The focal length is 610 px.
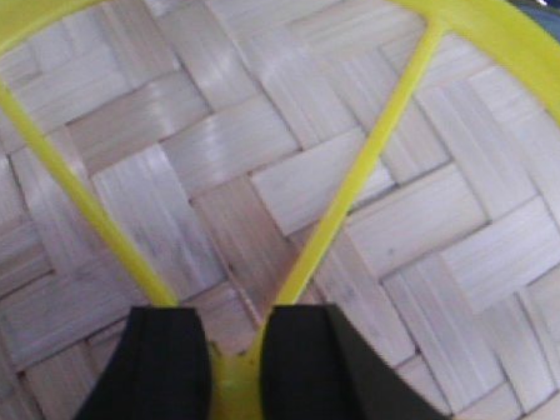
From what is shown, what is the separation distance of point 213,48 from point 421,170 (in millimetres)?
58

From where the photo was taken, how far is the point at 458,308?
14.0 cm

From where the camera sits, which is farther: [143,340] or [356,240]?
[356,240]

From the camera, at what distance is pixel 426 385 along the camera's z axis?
135 mm

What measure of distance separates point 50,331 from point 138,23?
0.253 ft

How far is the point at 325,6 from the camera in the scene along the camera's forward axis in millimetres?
159

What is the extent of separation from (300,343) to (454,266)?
2.04 inches

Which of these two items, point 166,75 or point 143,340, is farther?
point 166,75

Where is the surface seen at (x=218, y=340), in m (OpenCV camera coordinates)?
(-0.013, 0.027, 0.128)

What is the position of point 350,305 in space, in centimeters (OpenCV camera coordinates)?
(1.5, 2.0, 13.5)

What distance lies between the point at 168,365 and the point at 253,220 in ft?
0.16

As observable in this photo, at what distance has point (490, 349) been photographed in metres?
0.14

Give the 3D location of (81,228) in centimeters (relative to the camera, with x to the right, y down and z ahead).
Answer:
(-4.4, 0.4, 13.4)

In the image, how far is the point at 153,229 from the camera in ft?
0.44

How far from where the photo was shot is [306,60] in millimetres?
153

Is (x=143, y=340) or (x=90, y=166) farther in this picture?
(x=90, y=166)

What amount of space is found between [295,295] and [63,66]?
7.9 centimetres

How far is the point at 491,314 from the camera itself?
14.1 cm

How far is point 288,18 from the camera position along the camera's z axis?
15.7 cm

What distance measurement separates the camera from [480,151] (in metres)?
0.15

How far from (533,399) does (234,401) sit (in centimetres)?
6.8
